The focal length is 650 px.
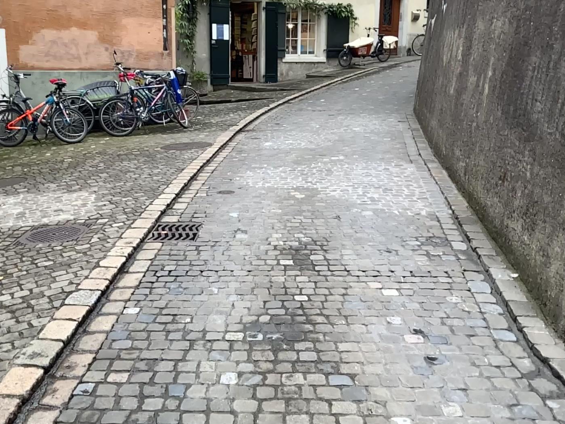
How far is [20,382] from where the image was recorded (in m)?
2.72

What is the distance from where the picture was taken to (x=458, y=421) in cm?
259

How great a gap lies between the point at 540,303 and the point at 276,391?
161 cm

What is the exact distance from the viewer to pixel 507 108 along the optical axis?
15.4ft

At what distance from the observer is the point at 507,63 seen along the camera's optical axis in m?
4.86

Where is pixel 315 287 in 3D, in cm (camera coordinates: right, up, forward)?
(19, -44, 385)

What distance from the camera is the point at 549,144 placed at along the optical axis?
3.68 m

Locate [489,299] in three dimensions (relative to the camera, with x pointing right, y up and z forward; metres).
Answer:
(1.13, -0.48, 3.67)

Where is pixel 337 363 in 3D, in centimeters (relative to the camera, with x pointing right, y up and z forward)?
(24, -69, 299)

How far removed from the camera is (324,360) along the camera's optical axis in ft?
9.89

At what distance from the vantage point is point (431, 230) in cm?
494

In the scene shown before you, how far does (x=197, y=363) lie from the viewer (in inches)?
118

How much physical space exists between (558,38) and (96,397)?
3.11 meters

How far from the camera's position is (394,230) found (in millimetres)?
4934
